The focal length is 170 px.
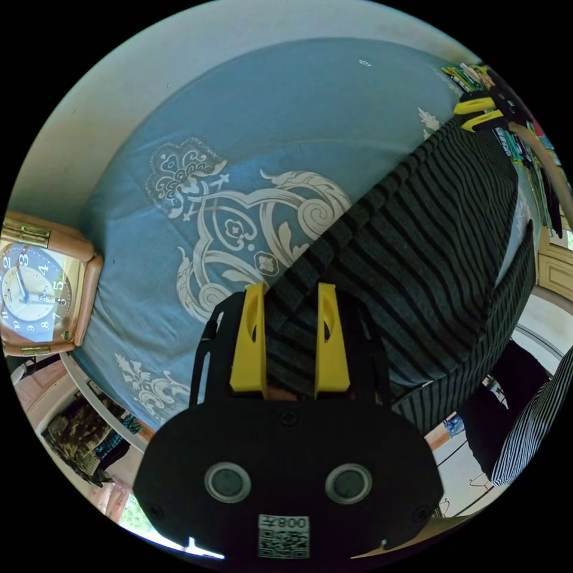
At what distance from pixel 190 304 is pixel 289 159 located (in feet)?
0.68

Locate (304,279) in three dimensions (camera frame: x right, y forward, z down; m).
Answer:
(0.014, 0.155, -0.013)

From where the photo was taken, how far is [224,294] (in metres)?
0.18

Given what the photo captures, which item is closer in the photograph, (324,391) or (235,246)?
(324,391)

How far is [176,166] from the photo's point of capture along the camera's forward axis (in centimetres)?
13.8

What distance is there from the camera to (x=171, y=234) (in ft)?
0.53

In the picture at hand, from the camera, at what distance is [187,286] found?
0.18m

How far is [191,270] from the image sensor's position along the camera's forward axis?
0.574ft

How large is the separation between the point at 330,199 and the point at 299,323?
0.459ft

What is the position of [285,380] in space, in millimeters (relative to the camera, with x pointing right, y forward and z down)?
(-5, 183, 105)

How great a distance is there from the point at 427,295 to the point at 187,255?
30.3 centimetres

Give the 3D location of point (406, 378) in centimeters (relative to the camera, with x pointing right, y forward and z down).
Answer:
(17.4, 19.3, 12.8)

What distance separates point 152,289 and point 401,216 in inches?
12.48

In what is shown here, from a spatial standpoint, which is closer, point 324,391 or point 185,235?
point 324,391

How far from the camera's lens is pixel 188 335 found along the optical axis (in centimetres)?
19.5

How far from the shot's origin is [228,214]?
0.16 m

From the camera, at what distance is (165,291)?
17.8 centimetres

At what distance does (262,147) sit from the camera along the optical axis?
0.472ft

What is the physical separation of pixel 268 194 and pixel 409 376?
0.31 metres

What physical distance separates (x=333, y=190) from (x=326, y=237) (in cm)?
6.1

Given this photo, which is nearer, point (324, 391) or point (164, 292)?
point (324, 391)
